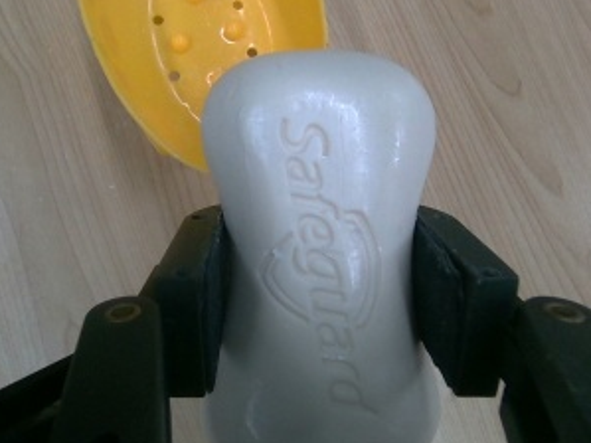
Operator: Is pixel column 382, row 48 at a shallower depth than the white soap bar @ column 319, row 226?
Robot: no
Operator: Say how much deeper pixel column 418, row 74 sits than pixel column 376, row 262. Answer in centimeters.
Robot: around 11.7 centimetres
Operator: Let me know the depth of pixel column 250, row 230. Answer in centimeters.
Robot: around 8.4 centimetres
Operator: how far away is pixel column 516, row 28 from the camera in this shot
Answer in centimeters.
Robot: around 20.8 centimetres
